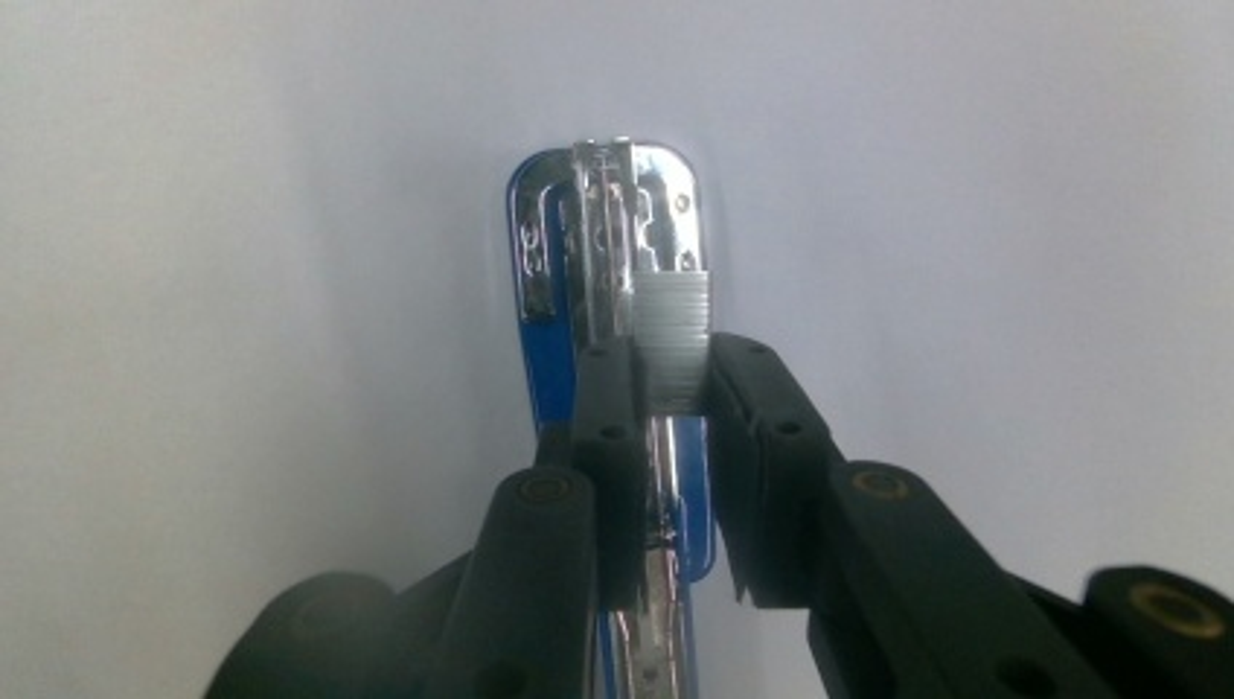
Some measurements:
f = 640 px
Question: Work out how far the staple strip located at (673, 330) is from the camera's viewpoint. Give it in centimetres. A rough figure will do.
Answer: 10 centimetres

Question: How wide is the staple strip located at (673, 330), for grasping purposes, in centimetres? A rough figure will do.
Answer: 1 centimetre

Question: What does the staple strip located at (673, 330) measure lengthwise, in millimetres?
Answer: 24 millimetres

